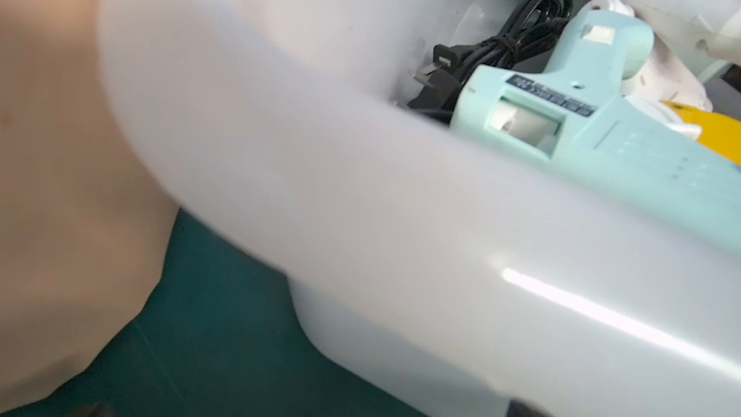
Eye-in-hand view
Horizontally, the black label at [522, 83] is offset from the gripper to the right.
For the fingertips to be even with the black label, the arm must advance seven centimetres.
In the tool frame, the up-or-down offset from the tool line to the black label is five centimetres up.
